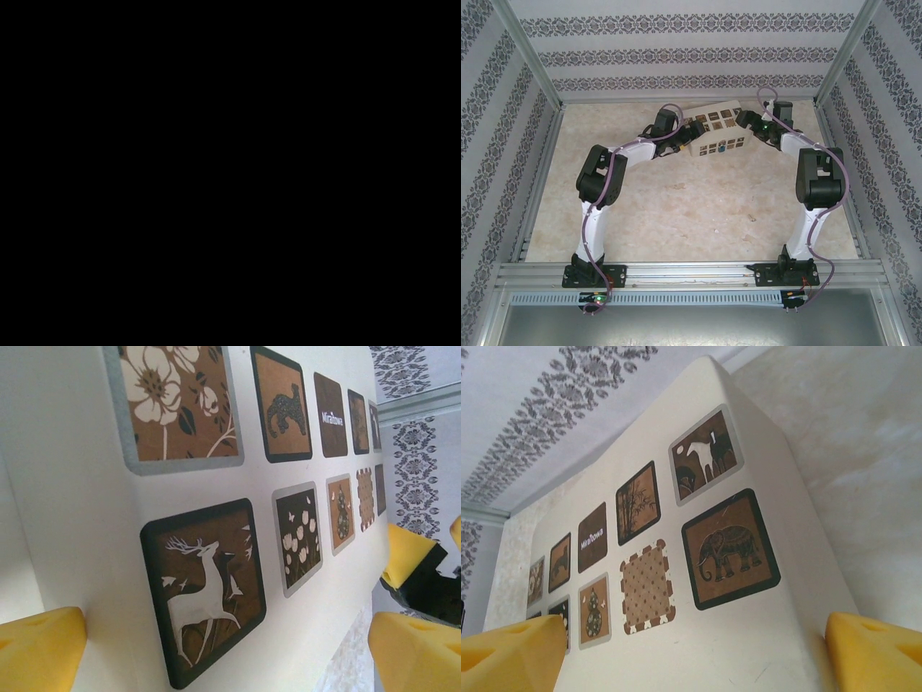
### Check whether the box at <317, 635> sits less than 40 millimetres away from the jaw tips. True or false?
False

